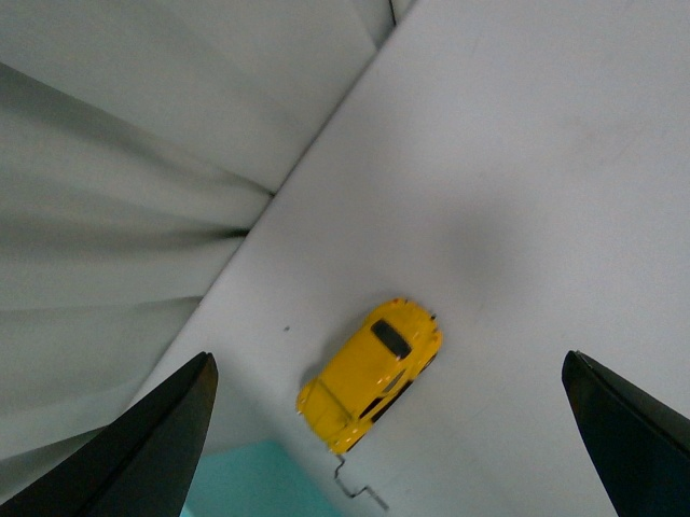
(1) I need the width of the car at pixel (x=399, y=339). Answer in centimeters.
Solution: That'd be about 4.4 cm.
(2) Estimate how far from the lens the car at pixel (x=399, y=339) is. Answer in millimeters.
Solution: That's 243 mm.
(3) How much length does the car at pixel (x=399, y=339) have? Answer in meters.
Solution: around 0.103 m
